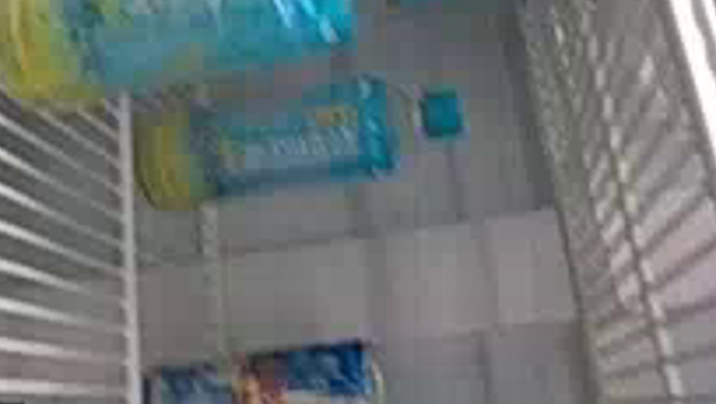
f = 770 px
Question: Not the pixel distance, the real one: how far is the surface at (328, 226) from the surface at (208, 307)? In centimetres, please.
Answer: Looks like 11.6cm.

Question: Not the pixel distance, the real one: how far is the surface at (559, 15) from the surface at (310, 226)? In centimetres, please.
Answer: Looks like 25.2cm.

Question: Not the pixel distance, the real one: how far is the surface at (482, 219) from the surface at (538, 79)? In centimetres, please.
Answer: Looks like 12.0cm.

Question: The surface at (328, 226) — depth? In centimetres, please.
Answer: 62.4cm, roughly.

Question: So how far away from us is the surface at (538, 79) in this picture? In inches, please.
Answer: The camera is 24.0in from the surface at (538, 79).

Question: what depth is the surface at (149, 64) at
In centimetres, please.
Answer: It's about 32.8cm away.

